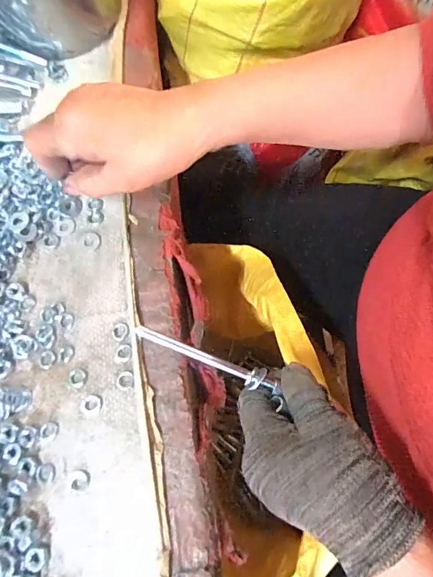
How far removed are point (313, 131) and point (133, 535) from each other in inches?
12.98

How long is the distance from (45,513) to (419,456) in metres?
0.263

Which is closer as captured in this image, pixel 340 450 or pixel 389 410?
pixel 340 450

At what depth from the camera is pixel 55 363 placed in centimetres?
33.7

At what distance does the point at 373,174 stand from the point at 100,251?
37.1 centimetres

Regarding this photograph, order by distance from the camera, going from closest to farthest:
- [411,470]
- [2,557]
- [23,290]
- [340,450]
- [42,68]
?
[340,450] → [411,470] → [2,557] → [23,290] → [42,68]

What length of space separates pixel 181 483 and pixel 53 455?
0.095 m

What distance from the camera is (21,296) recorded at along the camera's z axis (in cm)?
35.4

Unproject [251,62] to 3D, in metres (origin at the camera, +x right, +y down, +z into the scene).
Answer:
(0.045, -0.259, 0.435)

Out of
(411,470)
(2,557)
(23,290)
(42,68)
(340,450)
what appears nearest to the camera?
(340,450)

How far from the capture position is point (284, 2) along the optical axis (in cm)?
36.8

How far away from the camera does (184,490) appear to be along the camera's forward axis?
0.300 metres

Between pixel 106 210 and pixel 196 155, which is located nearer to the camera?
pixel 196 155

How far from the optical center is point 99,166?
0.293 m

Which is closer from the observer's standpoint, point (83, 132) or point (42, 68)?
point (83, 132)

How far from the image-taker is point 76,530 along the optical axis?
30.5 centimetres

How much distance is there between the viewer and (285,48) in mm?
421

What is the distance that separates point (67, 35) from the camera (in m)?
0.390

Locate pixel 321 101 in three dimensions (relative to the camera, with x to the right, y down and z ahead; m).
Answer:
(0.084, -0.148, 0.293)

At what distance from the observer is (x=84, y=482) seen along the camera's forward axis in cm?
30.8

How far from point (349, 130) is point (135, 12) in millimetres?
276

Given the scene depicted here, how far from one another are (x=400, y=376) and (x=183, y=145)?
0.226m

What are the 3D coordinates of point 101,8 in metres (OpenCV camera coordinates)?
(-0.105, -0.272, 0.391)
